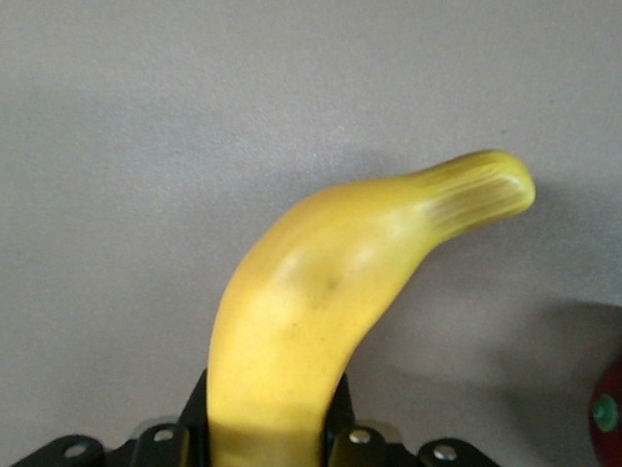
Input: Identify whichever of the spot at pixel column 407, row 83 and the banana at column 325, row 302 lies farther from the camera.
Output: The spot at pixel column 407, row 83 sits farther back.
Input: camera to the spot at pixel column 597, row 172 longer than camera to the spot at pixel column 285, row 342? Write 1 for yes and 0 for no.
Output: 1
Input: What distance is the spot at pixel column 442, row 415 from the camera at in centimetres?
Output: Its depth is about 16.8 centimetres.
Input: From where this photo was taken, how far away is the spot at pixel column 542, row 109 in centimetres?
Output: The depth is 15.4 centimetres.
